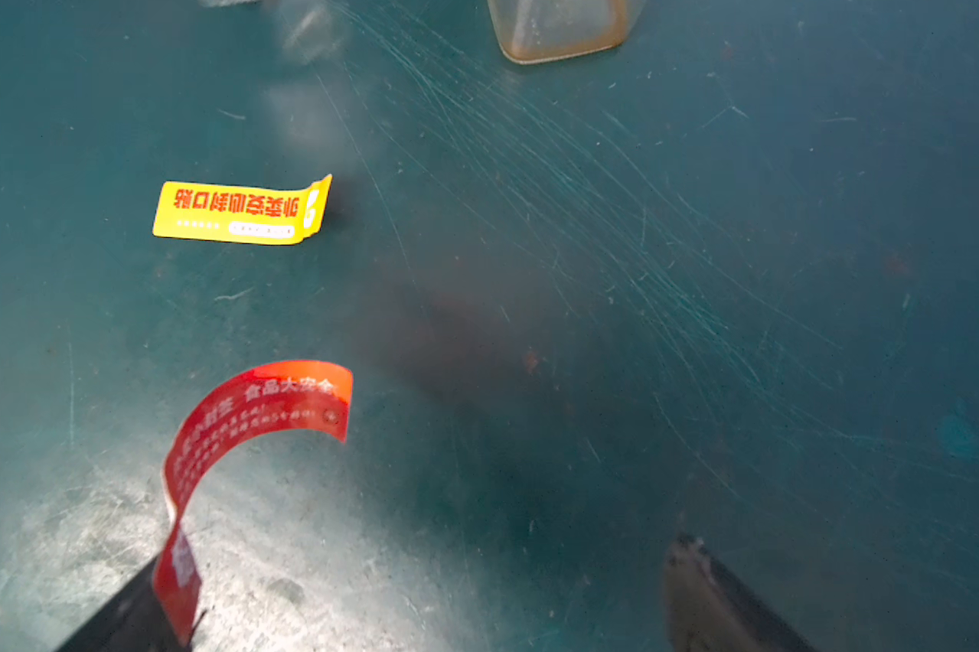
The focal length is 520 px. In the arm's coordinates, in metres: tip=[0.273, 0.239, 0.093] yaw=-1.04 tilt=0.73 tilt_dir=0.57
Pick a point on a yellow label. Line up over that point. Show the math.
Yellow label: pixel (200, 210)
Going straight down, the gripper lands at: (427, 513)
Error right in the image ~ -0.090 m
Error up in the image ~ 0.103 m
Image right, in the arm's axes = (cos(yaw), sin(yaw)) = (cos(-1.04), sin(-1.04)) = (0.506, -0.862)
Image up, in the arm's axes = (-sin(yaw), cos(yaw)) = (0.862, 0.506)
Move = error right * image right + error up * image up = -0.090 * (0.506, -0.862) + 0.103 * (0.862, 0.506) = (0.043, 0.130) m
Target = tip + move = (0.273, 0.239) + (0.043, 0.130) = (0.316, 0.369) m
Length of the move = sqrt(0.043**2 + 0.130**2) = 0.137 m
Lined up before moving (within 0.02 m)? 0.137 >= 0.02, so no
